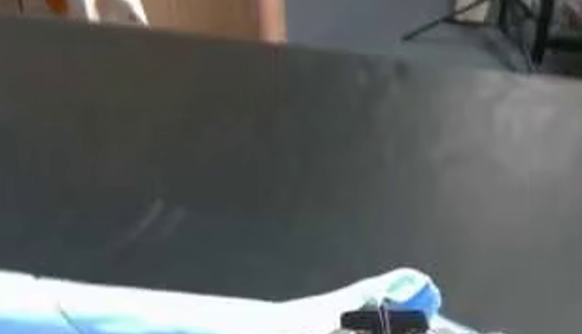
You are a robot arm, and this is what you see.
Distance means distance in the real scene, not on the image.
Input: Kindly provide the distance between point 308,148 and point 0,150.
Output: Around 0.219 m, point to point.
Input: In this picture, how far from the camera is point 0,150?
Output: Roughly 0.462 m from the viewpoint.
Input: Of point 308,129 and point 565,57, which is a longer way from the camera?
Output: I'd go with point 565,57.
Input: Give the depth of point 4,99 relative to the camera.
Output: Close to 0.518 m.
